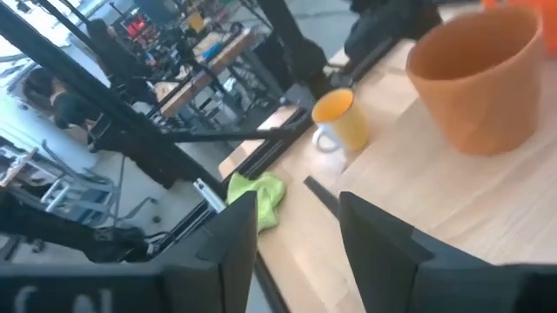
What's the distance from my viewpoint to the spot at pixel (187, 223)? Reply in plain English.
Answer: The camera is separated from the spot at pixel (187, 223) by 72.4 cm.
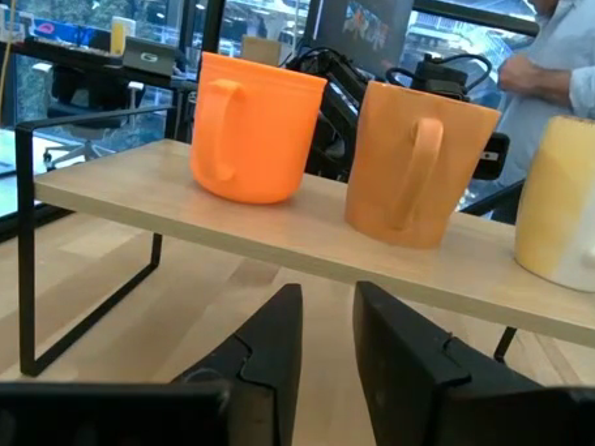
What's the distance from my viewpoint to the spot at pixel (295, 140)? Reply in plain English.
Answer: The camera is separated from the spot at pixel (295, 140) by 27.8 cm.
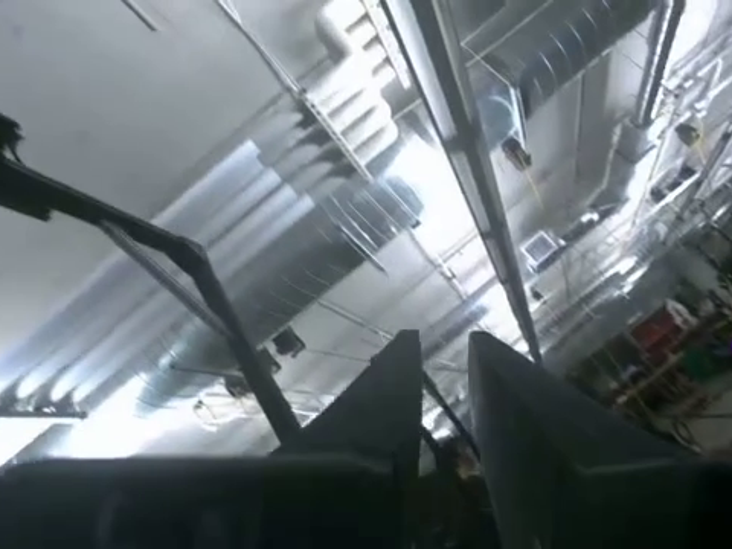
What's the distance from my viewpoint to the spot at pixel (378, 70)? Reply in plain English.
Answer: The camera is separated from the spot at pixel (378, 70) by 208.7 cm.
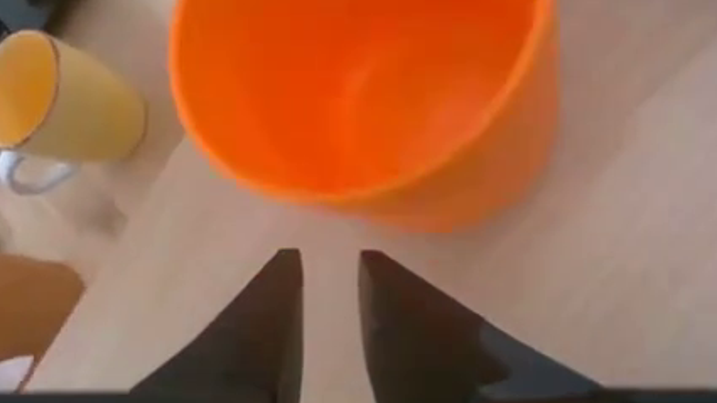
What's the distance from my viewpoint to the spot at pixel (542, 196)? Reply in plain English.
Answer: The camera is separated from the spot at pixel (542, 196) by 18.4 cm.
